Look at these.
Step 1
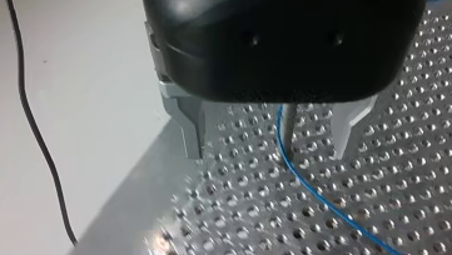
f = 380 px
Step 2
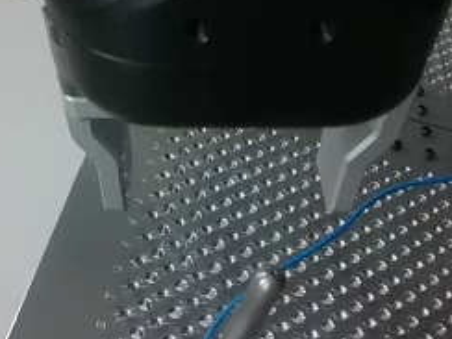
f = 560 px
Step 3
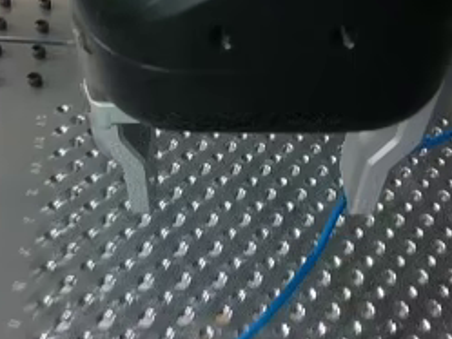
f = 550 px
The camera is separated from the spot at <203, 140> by 0.368 metres.
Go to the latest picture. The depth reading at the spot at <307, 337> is 0.287 metres.
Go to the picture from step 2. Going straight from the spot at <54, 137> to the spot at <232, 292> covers 0.187 metres.
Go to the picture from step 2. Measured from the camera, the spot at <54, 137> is 0.439 metres away.
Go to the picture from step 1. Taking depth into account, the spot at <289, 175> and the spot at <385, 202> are 0.081 metres apart.
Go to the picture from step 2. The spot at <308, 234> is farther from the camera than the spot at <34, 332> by 0.101 metres.
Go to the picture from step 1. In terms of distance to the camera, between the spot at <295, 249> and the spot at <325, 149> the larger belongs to the spot at <325, 149>.
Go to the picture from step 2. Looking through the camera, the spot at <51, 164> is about 0.421 metres away.
